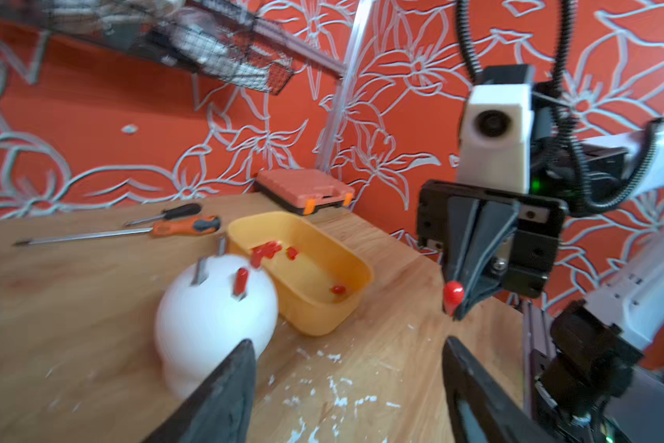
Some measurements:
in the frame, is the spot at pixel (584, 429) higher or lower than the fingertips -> Lower
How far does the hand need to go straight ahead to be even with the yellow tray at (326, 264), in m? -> 0.343 metres
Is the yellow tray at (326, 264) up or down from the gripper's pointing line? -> Down
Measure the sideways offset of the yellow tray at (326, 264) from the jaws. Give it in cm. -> Left: 3.6 centimetres
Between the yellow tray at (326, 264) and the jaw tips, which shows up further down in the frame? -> The jaw tips
